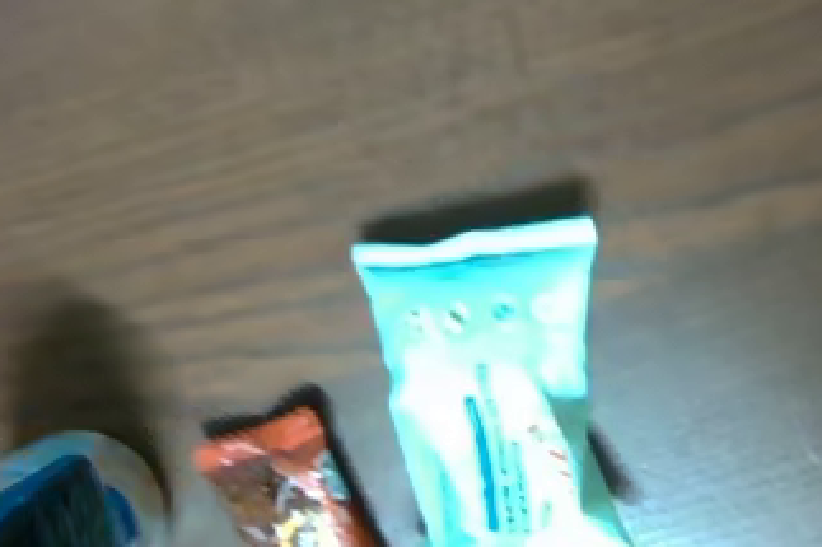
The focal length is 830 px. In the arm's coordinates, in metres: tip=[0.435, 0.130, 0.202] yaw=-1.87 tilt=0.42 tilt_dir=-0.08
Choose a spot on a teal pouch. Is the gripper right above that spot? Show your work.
Teal pouch: pixel (479, 296)
Spot straight below the gripper: (558, 306)
Error right in the picture ≈ -0.027 m
Error up in the picture ≈ 0.003 m
Picture right, in the arm's axes = (cos(yaw), sin(yaw)) = (cos(-1.87), sin(-1.87)) = (-0.295, -0.956)
Picture up, in the arm's axes = (-sin(yaw), cos(yaw)) = (0.956, -0.295)
Move = error right × picture right + error up × picture up = -0.027 × (-0.295, -0.956) + 0.003 × (0.956, -0.295) = (0.011, 0.025) m
New position = tip + move = (0.435, 0.130) + (0.011, 0.025) = (0.446, 0.155) m
Length of the move = √(0.011² + 0.025²) = 0.027 m
Lined up (within 0.02 m)? 0.027 ≥ 0.02, so no
